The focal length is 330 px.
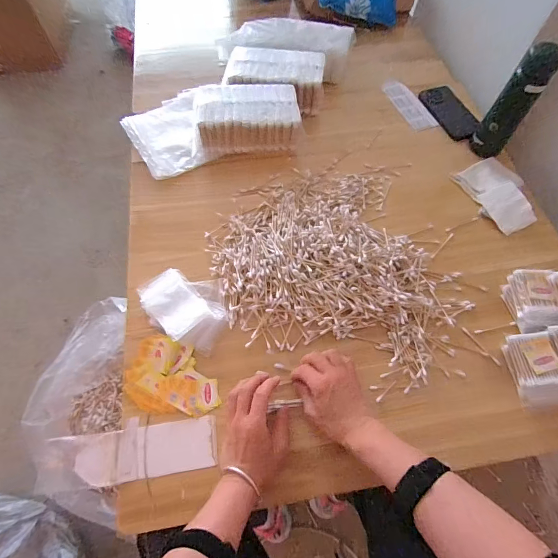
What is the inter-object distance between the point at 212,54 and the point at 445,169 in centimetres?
68.3

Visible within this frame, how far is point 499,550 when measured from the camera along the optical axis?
0.877ft

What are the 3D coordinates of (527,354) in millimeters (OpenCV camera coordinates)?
(322, 98, 433)

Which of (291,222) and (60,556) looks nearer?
(291,222)

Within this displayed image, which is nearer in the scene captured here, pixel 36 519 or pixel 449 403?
pixel 449 403

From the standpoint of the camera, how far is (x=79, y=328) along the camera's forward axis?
82.3 cm

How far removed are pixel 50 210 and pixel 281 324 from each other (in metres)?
1.27

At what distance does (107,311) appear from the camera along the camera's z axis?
2.803 ft

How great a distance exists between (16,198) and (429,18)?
1.50 metres

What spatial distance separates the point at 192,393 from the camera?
46.5 cm

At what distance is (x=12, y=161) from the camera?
130.8 centimetres

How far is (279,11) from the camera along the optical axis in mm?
937

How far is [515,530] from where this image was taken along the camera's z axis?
0.903ft

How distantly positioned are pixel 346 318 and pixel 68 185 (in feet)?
4.43

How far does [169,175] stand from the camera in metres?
0.62

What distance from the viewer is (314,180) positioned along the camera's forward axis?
617mm

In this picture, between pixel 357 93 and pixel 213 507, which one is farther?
pixel 357 93

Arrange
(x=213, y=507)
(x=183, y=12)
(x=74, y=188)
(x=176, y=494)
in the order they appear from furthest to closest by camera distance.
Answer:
(x=74, y=188) → (x=183, y=12) → (x=176, y=494) → (x=213, y=507)

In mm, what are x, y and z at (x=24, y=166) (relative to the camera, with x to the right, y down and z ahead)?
(-1001, -444, 1313)

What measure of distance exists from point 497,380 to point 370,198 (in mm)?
345

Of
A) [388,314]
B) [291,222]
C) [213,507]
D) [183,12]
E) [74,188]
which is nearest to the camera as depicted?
[213,507]

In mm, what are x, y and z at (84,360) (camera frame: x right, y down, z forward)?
(-475, 198, 814)

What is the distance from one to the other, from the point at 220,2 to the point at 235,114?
624 mm
